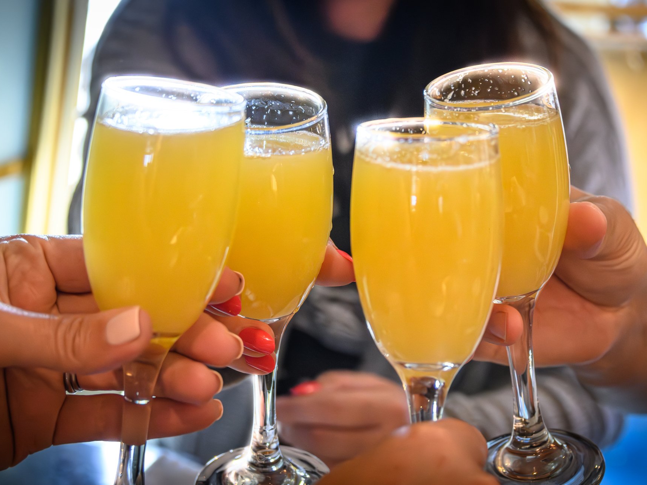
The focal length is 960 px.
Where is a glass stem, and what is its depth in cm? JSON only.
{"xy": [528, 418], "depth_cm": 45.6}
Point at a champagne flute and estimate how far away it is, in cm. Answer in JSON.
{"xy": [425, 247], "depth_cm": 38.2}
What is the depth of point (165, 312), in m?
0.381
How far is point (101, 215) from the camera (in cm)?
37.5
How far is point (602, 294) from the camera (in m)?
0.542
